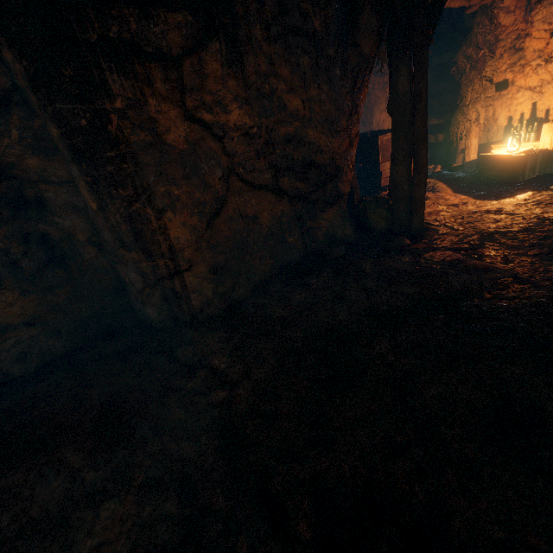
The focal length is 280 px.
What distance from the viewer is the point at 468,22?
21.7 feet

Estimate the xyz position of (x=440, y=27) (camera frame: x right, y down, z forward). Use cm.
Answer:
(421, -641, 711)

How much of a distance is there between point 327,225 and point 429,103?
648 centimetres

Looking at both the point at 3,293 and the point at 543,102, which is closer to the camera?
the point at 3,293

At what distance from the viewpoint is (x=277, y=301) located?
4238mm

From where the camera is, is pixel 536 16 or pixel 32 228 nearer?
pixel 32 228

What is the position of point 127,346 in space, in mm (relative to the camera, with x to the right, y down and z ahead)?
(-2188, 1021, 4059)

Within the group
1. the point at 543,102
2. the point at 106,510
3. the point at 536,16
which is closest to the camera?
the point at 106,510

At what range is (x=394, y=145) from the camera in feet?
14.9

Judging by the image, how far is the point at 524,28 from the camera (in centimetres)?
618

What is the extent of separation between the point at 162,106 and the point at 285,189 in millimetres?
2059

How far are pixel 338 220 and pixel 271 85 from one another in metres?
2.57

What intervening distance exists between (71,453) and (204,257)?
2468mm

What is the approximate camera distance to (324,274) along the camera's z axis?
4441 millimetres

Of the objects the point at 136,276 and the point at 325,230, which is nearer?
the point at 136,276

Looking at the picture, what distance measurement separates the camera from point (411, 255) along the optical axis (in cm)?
440

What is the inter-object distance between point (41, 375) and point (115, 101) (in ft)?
12.2

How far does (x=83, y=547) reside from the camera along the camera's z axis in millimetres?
1876

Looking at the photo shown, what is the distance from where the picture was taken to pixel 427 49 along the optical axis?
382cm

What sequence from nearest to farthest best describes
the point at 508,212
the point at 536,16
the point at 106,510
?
the point at 106,510 < the point at 508,212 < the point at 536,16

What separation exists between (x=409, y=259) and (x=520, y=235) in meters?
1.83

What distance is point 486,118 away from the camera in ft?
25.6

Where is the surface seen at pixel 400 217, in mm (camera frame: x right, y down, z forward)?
(2251, -1074, 5020)
